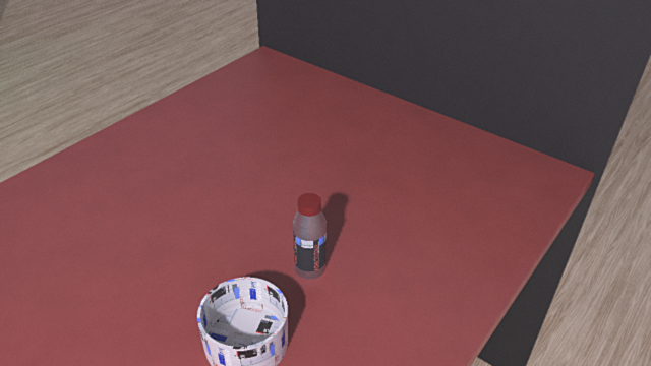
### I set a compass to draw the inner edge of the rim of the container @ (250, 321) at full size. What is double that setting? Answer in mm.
around 97 mm

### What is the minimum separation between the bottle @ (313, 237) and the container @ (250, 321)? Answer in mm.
around 71 mm

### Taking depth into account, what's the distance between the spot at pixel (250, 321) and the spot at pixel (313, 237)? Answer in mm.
around 131 mm

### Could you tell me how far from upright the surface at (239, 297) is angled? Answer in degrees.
around 1 deg

